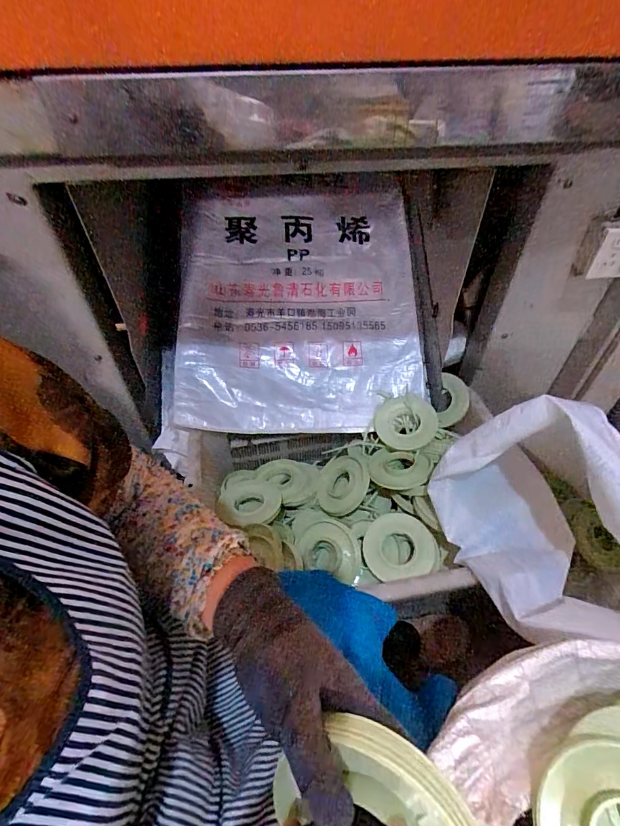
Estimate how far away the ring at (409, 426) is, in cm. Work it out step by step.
Edges: (372, 423), (439, 424)
True size: about 14.6 cm
Apparent size = sqrt((439 - 372)^2 + (424 - 423)^2) = 67 px
Focal length: about 400 px
Depth = focal length * true size / apparent size = 400 * 14.6 / 67 = 87.2 cm
